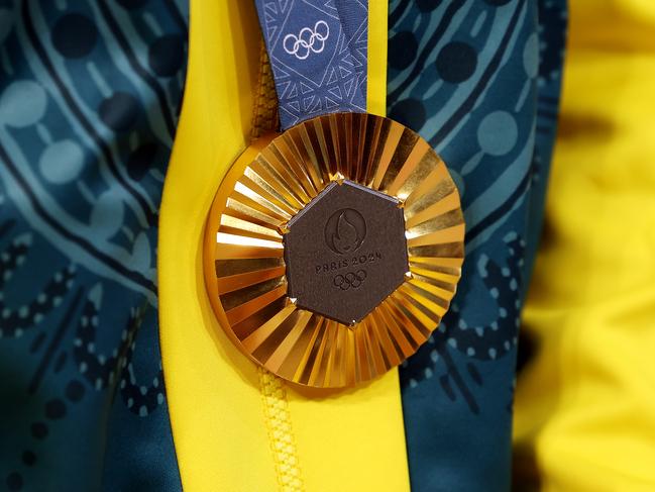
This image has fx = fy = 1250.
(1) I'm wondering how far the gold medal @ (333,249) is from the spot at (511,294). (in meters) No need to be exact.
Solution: Best guess: 0.08 m.
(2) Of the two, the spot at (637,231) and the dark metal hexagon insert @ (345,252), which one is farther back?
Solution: The spot at (637,231) is further.
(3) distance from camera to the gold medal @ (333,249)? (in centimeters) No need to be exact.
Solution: Close to 38 cm.
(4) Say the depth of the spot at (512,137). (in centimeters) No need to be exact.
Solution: Around 42 cm.
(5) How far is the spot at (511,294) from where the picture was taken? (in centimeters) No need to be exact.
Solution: Looks like 43 cm.
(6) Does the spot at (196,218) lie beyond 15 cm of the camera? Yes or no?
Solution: Yes
